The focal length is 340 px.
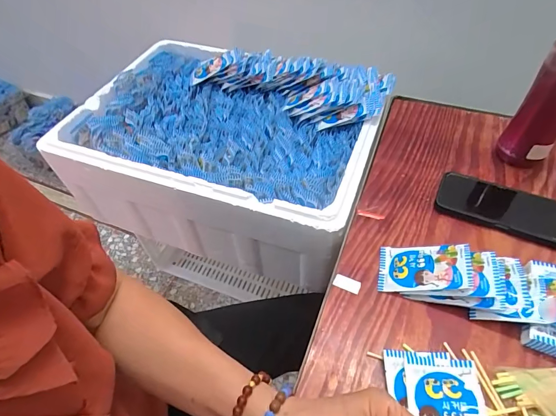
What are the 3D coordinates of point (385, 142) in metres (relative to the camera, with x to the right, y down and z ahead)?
(0.190, -0.116, 0.608)

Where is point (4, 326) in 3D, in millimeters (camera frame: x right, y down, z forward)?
(-160, 70, 202)

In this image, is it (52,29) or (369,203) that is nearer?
(369,203)

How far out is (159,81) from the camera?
77.9 centimetres

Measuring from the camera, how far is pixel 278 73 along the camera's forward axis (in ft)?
2.34

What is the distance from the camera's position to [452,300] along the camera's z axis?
395 mm

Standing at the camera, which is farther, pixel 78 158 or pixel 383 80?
pixel 383 80

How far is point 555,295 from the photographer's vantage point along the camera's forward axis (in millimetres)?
373

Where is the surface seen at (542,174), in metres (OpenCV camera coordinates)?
(0.414, -0.052, 0.540)

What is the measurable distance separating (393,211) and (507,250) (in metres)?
0.15

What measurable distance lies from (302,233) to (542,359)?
0.31m

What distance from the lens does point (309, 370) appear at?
14.66 inches

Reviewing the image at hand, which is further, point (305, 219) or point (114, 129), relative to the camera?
point (114, 129)

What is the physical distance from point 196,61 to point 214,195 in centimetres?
44.4

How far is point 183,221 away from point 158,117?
0.25 m

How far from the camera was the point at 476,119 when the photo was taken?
0.64m

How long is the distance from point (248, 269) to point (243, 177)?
0.20 m

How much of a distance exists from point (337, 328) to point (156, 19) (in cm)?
92.0

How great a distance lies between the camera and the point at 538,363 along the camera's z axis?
0.36 meters

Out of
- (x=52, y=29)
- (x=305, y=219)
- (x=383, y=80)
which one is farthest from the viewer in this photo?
(x=52, y=29)

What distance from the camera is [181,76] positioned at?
2.626 feet

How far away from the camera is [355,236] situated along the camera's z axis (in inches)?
18.92

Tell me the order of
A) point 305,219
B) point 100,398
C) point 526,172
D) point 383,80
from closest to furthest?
point 100,398 < point 305,219 < point 526,172 < point 383,80
